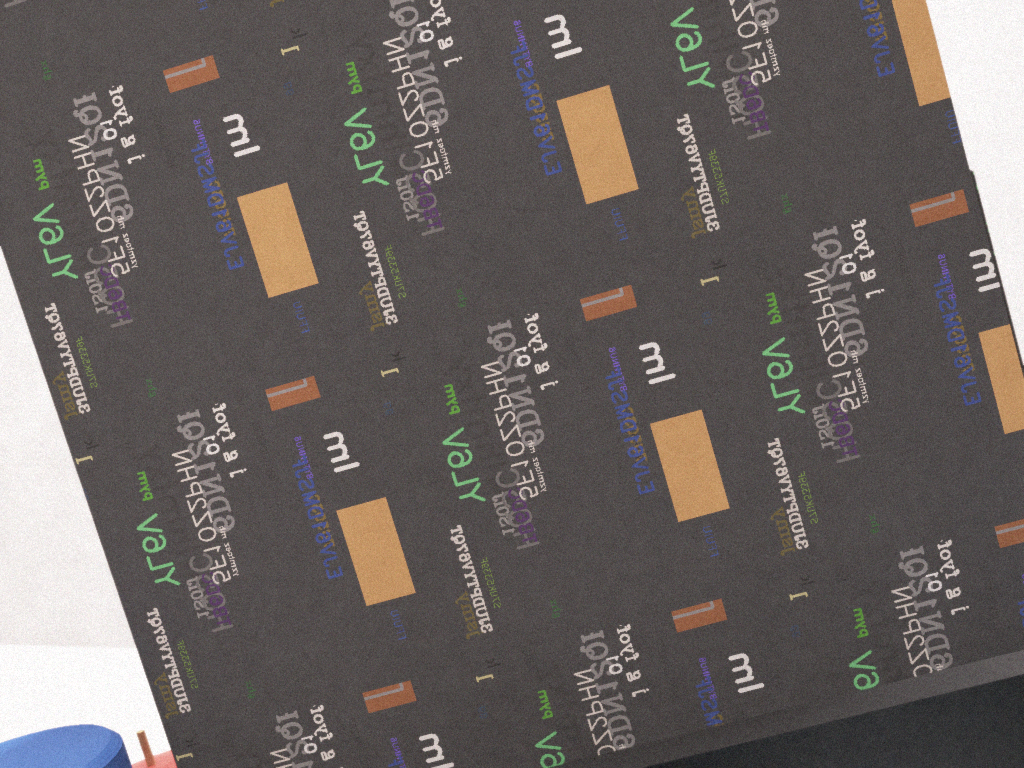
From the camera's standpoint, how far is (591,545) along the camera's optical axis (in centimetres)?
35.5

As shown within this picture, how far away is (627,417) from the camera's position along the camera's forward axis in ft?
1.148

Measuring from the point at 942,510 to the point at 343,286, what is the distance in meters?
0.131

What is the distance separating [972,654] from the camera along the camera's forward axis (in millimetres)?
352

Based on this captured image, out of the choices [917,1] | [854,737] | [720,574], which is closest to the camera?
[854,737]

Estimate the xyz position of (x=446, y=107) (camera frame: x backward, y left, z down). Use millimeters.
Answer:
(-343, 13, -56)

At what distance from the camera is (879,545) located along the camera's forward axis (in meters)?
0.350

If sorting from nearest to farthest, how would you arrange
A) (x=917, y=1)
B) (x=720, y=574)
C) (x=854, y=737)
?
(x=854, y=737) < (x=917, y=1) < (x=720, y=574)

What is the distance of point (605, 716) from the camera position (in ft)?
1.183

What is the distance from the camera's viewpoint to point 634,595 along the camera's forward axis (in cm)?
35.6

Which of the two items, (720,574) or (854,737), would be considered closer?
(854,737)

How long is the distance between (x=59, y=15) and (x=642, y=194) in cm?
12.4

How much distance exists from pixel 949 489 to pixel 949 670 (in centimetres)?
10.4

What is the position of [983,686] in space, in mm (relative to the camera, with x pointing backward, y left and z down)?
(-240, -66, 43)

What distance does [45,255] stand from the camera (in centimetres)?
35.4

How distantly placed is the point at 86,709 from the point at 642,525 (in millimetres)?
585

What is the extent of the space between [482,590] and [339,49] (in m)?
0.116

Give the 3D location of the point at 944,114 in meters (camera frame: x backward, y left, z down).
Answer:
(-0.335, -0.085, -0.053)

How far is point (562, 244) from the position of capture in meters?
0.345

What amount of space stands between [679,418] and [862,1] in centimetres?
9.0

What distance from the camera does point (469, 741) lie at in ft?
1.194
